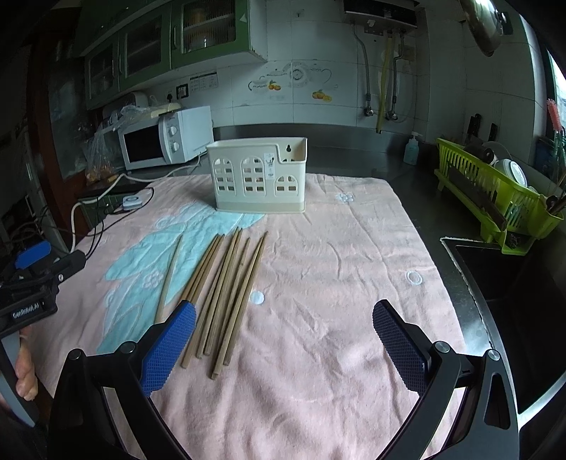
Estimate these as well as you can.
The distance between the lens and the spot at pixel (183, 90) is 953 millimeters.
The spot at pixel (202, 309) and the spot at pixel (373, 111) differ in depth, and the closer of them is the spot at pixel (202, 309).
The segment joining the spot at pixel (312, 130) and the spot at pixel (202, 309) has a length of 1042 millimeters.
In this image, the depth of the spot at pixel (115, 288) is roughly 277 millimeters.
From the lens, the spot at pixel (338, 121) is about 985 millimeters away.
